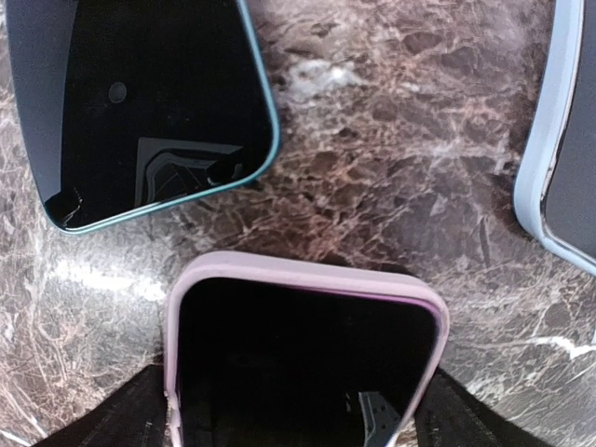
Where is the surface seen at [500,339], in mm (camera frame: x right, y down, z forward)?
(77, 42, 94)

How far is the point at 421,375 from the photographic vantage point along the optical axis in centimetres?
8.2

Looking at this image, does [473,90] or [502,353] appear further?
[502,353]

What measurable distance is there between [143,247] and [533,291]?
0.424 ft

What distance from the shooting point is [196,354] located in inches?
3.15

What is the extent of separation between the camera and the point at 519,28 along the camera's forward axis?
6.8 cm

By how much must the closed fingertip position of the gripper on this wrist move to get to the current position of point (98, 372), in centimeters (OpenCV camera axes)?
(-7.1, 0.3, 0.2)

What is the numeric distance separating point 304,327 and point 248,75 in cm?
6.2

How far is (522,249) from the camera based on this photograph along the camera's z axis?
8.5 cm

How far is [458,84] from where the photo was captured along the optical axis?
0.073 m

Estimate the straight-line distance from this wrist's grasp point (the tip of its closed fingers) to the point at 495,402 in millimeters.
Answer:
93

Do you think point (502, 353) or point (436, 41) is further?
point (502, 353)

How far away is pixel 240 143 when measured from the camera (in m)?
0.070

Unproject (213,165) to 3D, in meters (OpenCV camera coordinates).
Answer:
(-0.017, -0.013, 0.071)

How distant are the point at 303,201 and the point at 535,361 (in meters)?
0.120

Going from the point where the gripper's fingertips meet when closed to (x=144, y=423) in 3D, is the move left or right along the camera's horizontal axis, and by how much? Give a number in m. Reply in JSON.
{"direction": "left", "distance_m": 0.040}

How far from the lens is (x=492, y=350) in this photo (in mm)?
95

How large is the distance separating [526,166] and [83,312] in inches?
5.74

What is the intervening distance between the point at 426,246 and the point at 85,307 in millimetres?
108

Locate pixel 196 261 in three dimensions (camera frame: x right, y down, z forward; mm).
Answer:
(-24, 9, 79)

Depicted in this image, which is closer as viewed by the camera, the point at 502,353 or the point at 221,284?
the point at 221,284

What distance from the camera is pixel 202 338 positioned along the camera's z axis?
79mm

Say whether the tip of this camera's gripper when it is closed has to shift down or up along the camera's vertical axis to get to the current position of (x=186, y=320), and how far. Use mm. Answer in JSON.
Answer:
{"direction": "up", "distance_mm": 27}

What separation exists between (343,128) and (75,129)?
0.070 meters

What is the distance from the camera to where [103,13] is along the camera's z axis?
0.201ft
